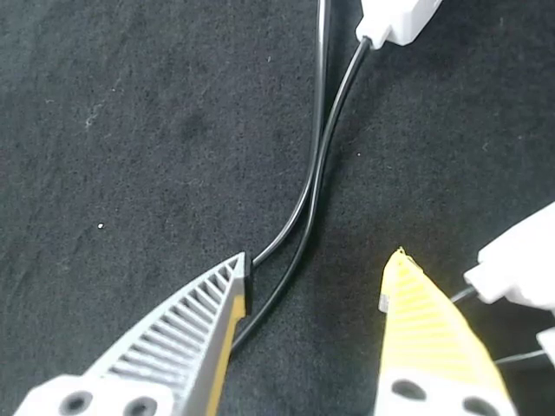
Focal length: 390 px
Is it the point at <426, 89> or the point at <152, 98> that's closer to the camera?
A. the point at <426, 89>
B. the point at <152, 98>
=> A
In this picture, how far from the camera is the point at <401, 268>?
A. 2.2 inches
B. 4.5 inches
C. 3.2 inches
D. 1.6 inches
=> B
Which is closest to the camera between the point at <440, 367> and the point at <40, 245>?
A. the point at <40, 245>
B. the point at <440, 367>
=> B
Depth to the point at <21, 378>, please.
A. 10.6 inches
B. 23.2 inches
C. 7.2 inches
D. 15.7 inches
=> C
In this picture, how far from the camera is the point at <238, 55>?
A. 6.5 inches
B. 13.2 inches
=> A
